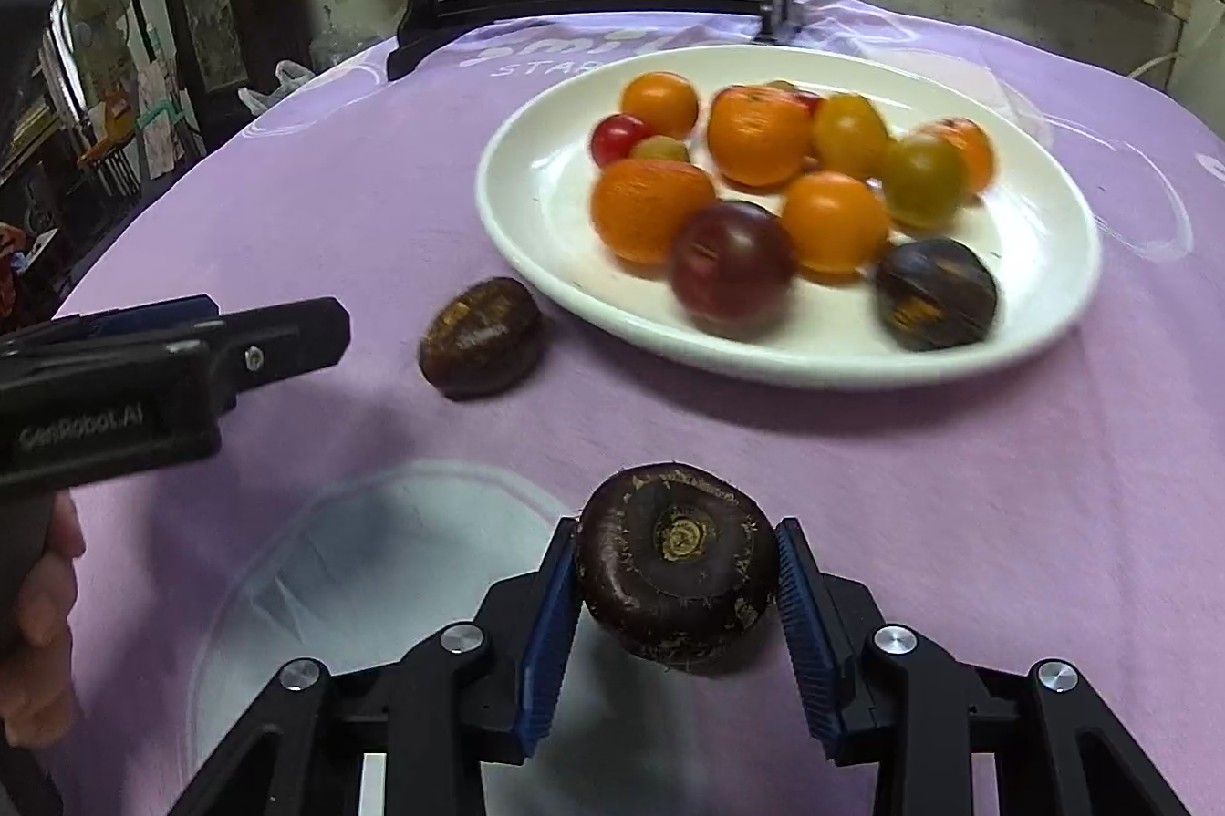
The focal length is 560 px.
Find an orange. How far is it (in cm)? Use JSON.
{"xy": [644, 204], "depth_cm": 17.4}
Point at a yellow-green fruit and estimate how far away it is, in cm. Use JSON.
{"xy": [923, 175], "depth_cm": 19.0}
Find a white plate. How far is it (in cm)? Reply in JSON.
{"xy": [1034, 232], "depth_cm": 20.0}
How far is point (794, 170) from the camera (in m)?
0.22
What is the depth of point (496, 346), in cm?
15.6
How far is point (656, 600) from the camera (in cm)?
9.9
